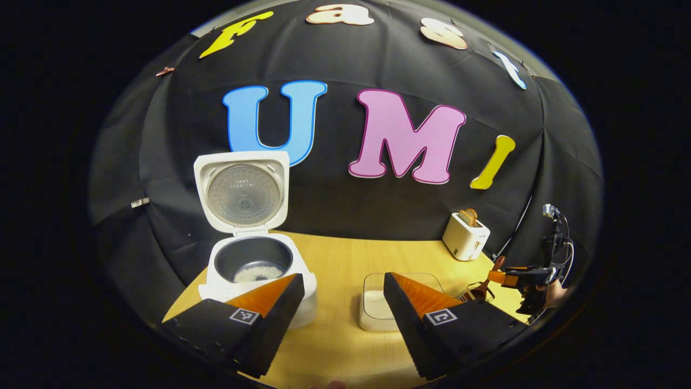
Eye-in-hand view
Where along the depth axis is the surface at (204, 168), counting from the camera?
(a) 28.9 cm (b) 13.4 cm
a
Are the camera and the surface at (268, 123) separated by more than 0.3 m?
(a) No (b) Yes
b
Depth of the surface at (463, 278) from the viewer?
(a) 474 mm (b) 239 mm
a
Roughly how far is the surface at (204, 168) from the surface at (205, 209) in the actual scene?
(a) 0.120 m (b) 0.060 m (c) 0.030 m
a
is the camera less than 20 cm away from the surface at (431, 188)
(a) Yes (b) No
b
